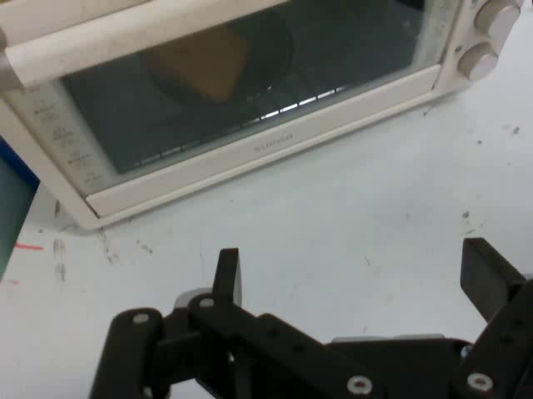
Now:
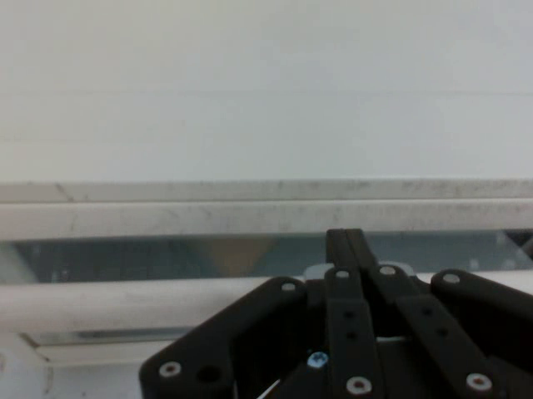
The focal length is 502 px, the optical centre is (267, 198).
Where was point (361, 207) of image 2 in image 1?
out of view
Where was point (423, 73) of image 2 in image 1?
out of view
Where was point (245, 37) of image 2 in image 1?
out of view
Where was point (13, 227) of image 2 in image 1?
[41, 20]
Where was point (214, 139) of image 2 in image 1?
out of view
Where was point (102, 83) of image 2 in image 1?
out of view
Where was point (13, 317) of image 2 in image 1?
[71, 51]
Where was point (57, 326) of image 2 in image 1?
[104, 52]
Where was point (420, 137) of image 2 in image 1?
out of view
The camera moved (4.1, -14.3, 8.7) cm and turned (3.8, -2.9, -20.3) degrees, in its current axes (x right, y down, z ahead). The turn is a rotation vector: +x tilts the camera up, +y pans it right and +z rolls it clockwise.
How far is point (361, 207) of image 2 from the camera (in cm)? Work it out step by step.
Match in image 1: out of view, so can't triangulate
Depth by eye: about 25.3 cm
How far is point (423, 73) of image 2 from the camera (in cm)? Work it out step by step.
Match in image 1: out of view, so can't triangulate
Depth by eye: about 27.9 cm
